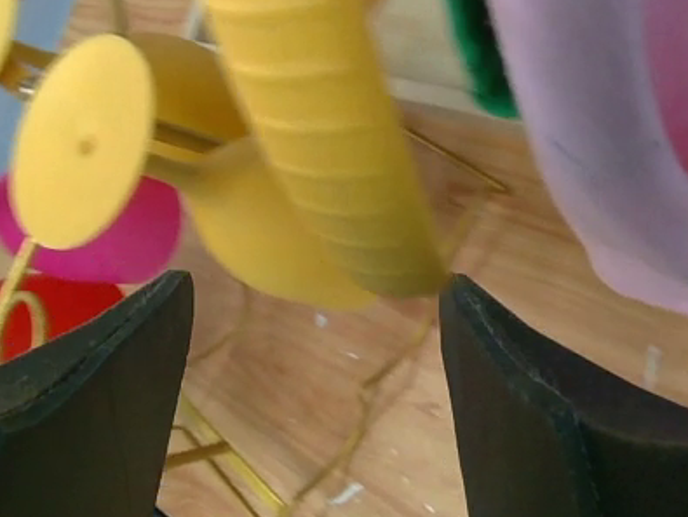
Operator: Tell me if pixel (542, 483) is farther away than pixel (147, 268).
a) Yes
b) No
Robot: b) No
Operator: Tell me if pixel (110, 161) is farther away than pixel (546, 319).
a) Yes
b) No
Robot: b) No
Operator: Tell me if pixel (77, 295) is farther away than pixel (74, 369).
a) No
b) Yes
Robot: b) Yes
Operator: What depth does the camera see pixel (166, 16) at?
a) 3414 mm
b) 708 mm
c) 1555 mm
d) 322 mm
Robot: b) 708 mm
Operator: If you measured straight from pixel (147, 268) to pixel (542, 483) with a ruler, what would you get?
a) 250 mm
b) 170 mm
c) 369 mm
d) 543 mm
Robot: c) 369 mm
